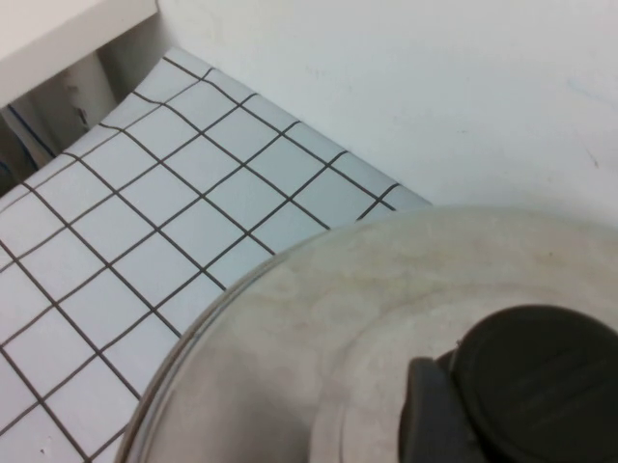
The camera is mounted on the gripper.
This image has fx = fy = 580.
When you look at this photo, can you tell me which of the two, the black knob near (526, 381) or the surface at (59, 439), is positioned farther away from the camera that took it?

surface at (59, 439)

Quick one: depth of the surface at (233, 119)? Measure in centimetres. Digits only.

49.2

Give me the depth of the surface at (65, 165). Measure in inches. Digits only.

18.4

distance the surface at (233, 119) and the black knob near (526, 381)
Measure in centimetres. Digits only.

42.2

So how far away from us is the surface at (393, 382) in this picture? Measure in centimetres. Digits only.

17.2

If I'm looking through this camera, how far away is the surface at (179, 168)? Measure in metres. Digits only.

0.462

